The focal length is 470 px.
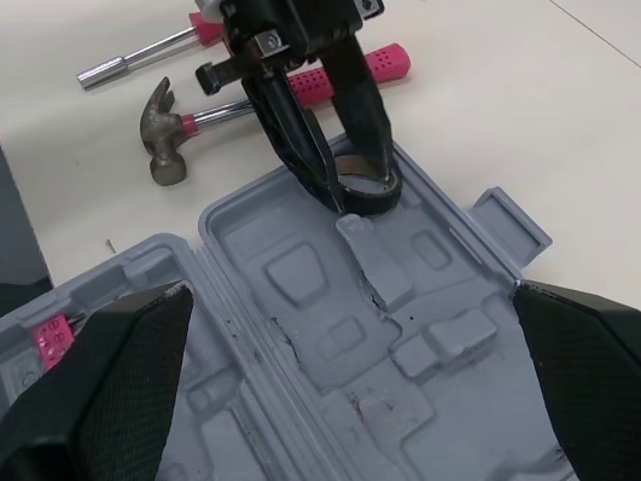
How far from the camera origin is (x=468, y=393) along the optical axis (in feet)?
0.707

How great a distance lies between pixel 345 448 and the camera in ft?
0.636

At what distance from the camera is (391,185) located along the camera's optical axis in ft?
0.807

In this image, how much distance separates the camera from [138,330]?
0.072 meters

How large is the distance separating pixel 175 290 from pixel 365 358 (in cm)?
14.8

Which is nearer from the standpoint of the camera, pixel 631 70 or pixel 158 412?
pixel 158 412

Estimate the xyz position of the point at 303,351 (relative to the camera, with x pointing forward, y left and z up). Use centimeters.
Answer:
(22.6, 0.8, -5.3)

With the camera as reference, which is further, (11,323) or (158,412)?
(11,323)

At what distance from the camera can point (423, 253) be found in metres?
0.244

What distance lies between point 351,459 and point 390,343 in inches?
2.24

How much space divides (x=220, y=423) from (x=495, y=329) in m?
0.130

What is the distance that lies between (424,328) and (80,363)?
7.13 inches

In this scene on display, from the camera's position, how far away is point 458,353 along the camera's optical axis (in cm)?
21.1

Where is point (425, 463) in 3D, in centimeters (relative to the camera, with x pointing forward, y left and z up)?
(20.2, -4.5, -9.7)

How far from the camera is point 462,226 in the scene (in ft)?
0.784

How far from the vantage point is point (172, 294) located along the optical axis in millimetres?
89

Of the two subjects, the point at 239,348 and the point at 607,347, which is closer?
the point at 607,347

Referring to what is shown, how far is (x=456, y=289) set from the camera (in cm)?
23.3

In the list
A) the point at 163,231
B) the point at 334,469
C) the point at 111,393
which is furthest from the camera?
the point at 163,231

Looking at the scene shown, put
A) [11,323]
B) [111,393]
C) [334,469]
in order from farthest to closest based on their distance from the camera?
[11,323] > [334,469] > [111,393]

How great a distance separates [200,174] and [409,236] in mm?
131

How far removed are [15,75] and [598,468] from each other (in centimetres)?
40.9

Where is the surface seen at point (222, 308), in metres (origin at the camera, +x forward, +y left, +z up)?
(0.223, 0.047, -0.033)
